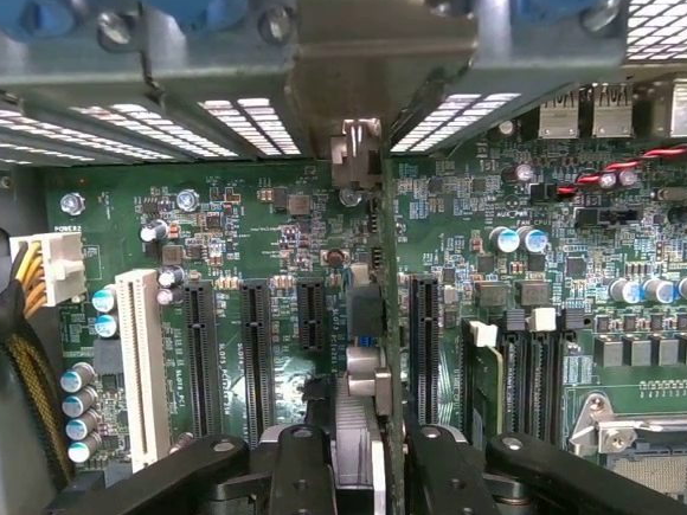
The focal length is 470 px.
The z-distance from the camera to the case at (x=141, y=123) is 90 millimetres.
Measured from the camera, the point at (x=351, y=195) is 166 millimetres away.
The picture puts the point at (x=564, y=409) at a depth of 179 millimetres.
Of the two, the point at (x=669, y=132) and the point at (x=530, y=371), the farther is the point at (x=530, y=371).
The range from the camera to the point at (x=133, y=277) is 156 millimetres.
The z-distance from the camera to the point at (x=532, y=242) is 165 millimetres.
